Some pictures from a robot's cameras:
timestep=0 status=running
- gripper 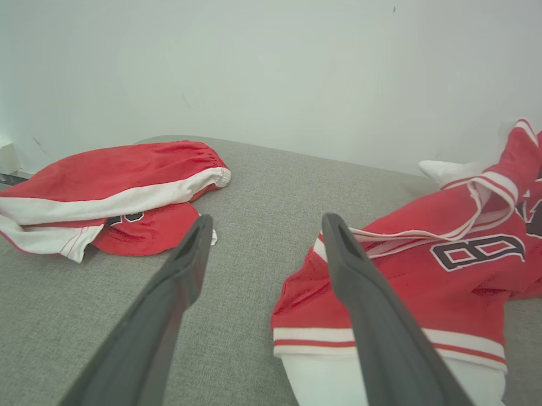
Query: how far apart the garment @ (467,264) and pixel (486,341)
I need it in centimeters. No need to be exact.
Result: 5 cm
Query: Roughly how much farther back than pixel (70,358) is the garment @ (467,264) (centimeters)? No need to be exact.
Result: 4 cm
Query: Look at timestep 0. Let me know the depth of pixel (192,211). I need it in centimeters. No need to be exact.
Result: 27 cm
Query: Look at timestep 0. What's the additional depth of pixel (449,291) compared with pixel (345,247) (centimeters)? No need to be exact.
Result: 11 cm
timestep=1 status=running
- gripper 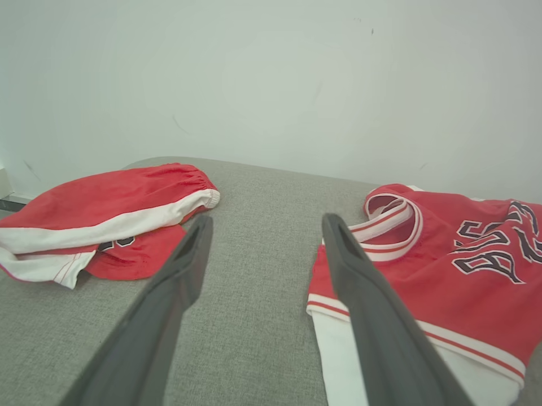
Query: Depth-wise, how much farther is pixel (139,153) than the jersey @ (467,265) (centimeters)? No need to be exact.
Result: 44 cm
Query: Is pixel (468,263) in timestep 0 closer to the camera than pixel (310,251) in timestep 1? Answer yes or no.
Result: yes
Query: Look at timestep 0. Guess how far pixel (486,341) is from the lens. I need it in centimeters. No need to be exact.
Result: 18 cm
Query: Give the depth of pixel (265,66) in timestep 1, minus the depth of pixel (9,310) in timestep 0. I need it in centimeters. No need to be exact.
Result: 39 cm
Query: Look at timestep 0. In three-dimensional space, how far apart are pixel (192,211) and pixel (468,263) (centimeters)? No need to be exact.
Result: 24 cm
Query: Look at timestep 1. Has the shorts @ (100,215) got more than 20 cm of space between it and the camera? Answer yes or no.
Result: yes
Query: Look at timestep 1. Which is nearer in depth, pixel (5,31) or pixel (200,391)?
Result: pixel (200,391)
